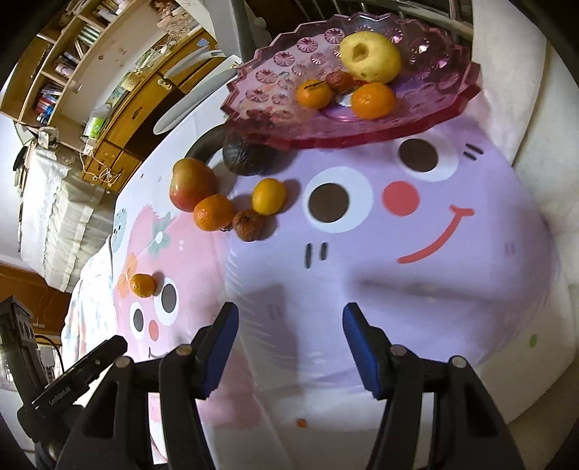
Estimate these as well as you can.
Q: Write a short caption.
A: A black gripper reaches over a cartoon-patterned cloth with a red bowl and scattered fruit.
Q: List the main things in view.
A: Gripper fingers, fruit, red bowl, patterned cloth, wooden desk
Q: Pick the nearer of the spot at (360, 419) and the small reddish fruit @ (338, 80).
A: spot at (360, 419)
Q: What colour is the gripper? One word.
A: Black
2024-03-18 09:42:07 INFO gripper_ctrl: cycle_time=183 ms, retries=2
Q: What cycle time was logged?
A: The logged cycle time was 183 ms.
